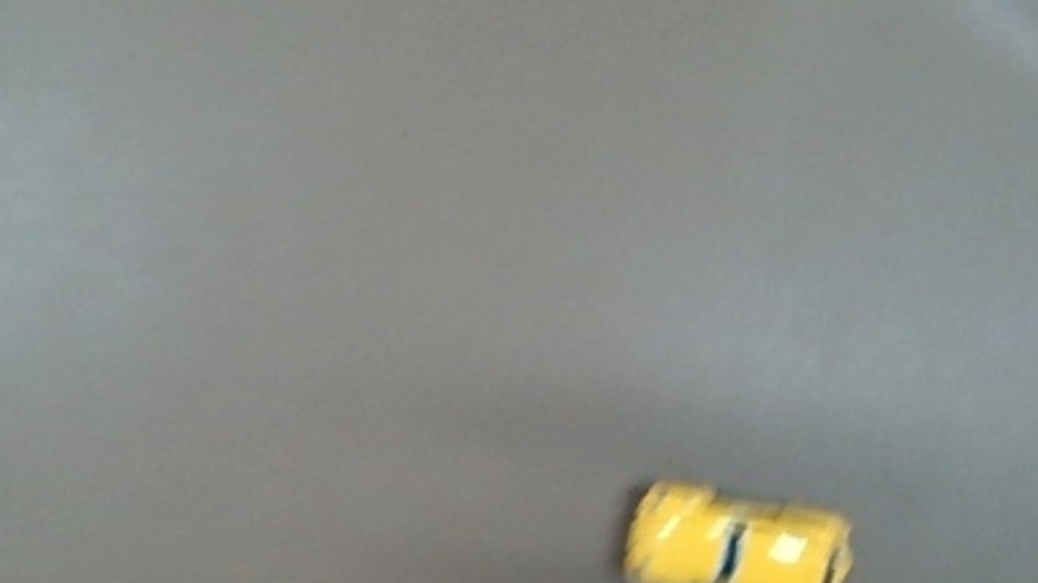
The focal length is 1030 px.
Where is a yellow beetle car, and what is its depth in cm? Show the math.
Pixel: (779, 560)
Edges: (631, 532), (850, 568)
Size in pixels = √((850 - 631)² + (568 - 532)²) = 222 px
Physical size ≈ 11.1 cm
Depth = focal length × physical size / size in pixels = 1030 × 11.1 / 222 = 51.5 cm
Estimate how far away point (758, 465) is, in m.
0.499
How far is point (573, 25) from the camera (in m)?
0.466
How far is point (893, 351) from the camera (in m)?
0.499
